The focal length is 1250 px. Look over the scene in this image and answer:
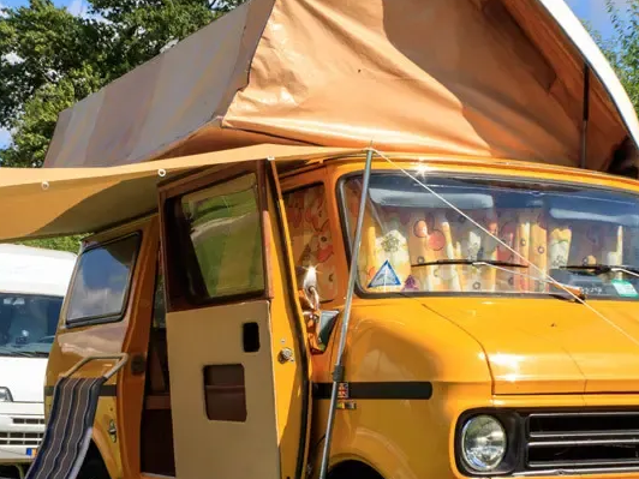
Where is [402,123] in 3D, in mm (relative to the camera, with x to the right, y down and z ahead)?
(432, -603, 6577)

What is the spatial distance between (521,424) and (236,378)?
5.70 ft

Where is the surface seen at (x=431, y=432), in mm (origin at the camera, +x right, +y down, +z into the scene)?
(436, 751, 4837)

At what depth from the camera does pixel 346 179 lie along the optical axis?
5.95 metres

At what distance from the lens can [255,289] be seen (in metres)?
6.01

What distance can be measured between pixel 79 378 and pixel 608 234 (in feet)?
10.8

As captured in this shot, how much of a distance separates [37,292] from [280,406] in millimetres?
9176

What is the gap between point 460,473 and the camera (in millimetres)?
4746

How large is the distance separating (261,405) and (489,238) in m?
1.33

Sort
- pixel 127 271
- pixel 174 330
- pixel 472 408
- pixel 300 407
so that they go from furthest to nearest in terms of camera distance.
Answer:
pixel 127 271 > pixel 174 330 > pixel 300 407 > pixel 472 408

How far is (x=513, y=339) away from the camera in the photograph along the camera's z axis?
4992 millimetres

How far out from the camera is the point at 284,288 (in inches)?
230

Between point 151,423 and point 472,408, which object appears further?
point 151,423

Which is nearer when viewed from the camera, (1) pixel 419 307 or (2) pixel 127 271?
(1) pixel 419 307

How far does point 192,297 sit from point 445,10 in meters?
2.05

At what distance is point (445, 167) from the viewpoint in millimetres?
6023

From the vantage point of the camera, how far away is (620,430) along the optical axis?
5.07m

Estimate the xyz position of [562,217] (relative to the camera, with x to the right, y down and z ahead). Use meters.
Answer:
(1.19, -0.10, 6.19)

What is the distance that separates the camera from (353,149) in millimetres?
6045

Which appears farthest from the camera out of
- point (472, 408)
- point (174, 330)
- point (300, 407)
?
point (174, 330)

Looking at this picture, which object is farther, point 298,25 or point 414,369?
point 298,25

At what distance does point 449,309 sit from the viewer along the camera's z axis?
5.39 metres

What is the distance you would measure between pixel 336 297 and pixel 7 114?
3481 centimetres
